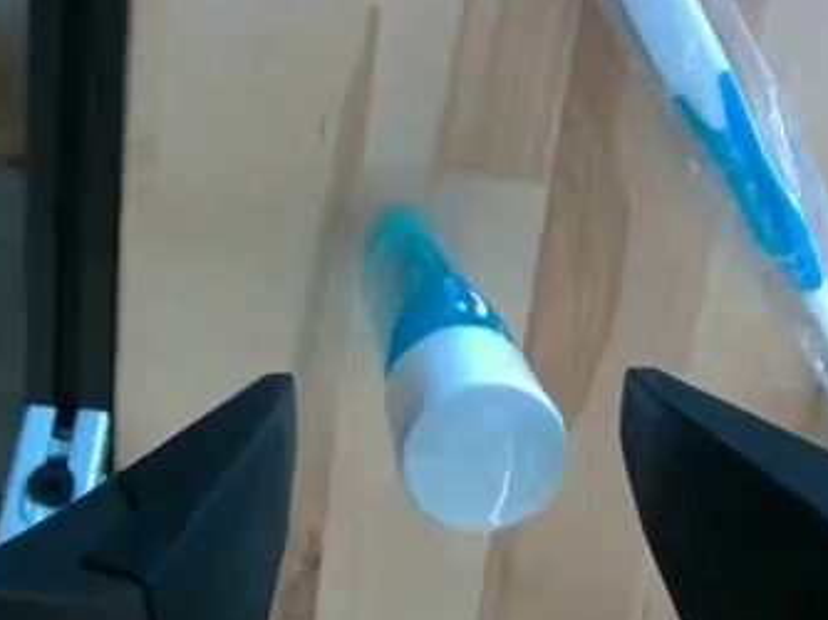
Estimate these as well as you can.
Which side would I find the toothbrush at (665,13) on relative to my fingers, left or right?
right

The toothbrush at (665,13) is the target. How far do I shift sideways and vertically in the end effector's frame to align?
right: 0.047 m, up: 0.047 m

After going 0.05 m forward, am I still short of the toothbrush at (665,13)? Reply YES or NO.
YES

